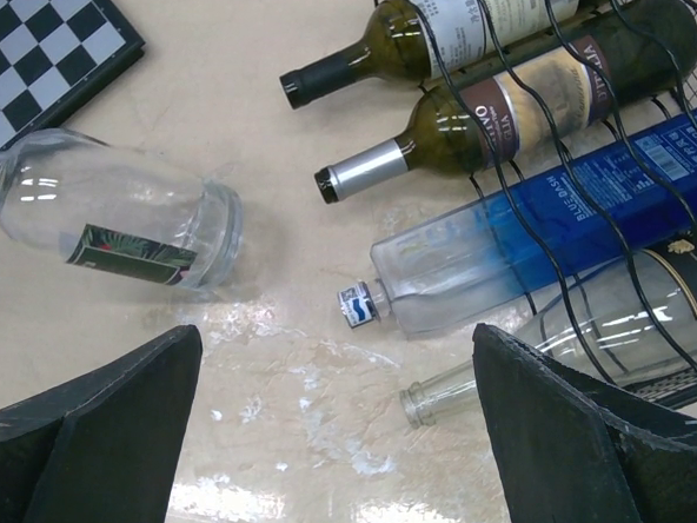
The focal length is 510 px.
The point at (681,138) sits 13.8 in from the camera.
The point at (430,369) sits 16.2 in from the camera.
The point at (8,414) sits 3.6 in from the camera.
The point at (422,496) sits 15.4 in from the camera.
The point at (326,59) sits 16.6 in from the camera.
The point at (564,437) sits 2.9 in from the camera.
